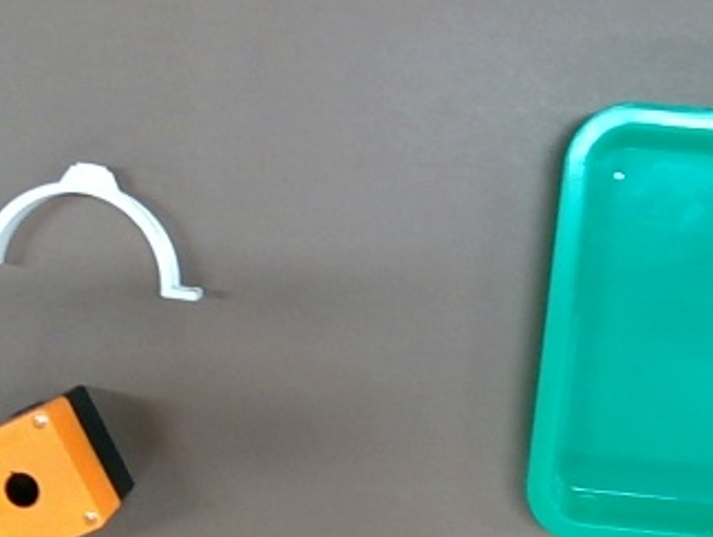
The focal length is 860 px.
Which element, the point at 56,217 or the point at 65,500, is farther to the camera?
the point at 56,217

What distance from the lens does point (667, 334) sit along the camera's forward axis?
523mm

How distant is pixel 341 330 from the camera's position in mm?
535

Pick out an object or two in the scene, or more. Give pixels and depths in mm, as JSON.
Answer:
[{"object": "green tray", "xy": [676, 425], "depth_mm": 527}]

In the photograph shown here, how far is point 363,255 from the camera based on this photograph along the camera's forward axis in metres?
0.529

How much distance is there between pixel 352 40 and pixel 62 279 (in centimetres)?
23.3

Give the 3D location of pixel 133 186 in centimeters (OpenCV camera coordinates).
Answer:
(-13.8, -5.0, 53.3)

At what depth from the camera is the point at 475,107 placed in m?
0.516

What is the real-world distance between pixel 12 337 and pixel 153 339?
9.3cm

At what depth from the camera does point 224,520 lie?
0.553 metres

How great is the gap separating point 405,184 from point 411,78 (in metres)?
0.063

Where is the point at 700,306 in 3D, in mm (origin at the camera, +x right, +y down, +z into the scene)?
(210, 23, 520)

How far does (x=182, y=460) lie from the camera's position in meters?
0.550

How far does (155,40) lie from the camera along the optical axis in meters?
0.523

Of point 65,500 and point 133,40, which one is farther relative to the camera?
point 133,40

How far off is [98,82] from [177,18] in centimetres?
6.3

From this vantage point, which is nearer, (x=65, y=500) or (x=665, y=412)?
(x=65, y=500)

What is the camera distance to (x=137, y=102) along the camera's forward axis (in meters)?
0.528
